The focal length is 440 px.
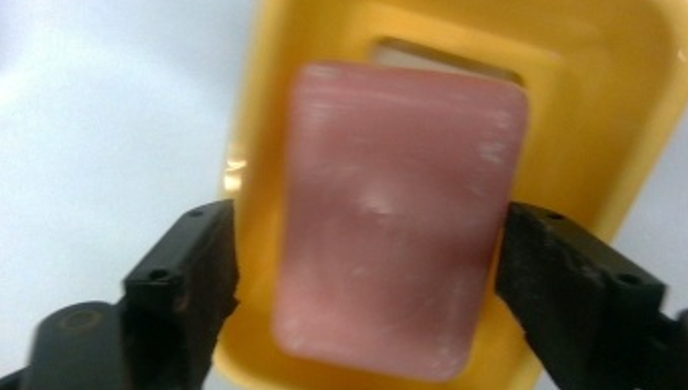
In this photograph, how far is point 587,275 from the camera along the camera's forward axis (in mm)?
70

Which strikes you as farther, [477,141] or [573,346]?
[477,141]

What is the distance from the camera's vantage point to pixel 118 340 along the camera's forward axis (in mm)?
60

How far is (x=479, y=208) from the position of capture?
0.100 meters

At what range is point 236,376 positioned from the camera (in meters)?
0.126

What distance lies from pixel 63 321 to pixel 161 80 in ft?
0.322

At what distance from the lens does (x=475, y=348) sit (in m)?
0.128

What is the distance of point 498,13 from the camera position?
113mm

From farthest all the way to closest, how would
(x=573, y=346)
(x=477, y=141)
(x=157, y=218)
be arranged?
(x=157, y=218) > (x=477, y=141) > (x=573, y=346)

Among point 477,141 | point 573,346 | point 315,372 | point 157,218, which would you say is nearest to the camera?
point 573,346

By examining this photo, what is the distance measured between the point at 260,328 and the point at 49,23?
11.9cm

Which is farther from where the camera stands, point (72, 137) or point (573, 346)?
point (72, 137)

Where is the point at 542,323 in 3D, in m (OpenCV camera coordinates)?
(0.037, 0.024, 0.082)

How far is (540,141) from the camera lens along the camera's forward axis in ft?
0.401

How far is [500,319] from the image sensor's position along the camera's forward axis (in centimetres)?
12.3

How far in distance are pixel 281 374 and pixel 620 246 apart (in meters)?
0.112

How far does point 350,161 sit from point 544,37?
2.36 inches

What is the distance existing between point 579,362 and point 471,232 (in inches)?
1.43

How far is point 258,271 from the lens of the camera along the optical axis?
5.19 inches

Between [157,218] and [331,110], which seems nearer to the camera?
[331,110]

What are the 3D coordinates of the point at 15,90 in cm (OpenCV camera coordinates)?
(-11.3, -3.6, 14.7)

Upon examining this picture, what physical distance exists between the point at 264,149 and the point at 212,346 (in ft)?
0.170

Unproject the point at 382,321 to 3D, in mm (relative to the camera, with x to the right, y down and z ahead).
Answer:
(9, 32, 109)
